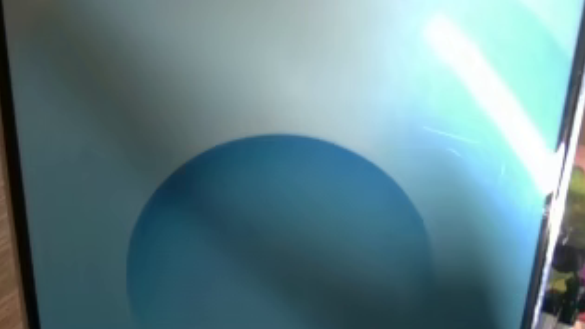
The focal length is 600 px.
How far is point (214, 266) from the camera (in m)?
0.076
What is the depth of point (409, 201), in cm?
7.3
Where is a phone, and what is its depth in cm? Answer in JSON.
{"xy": [294, 64], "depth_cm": 6.8}
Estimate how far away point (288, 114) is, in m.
0.070
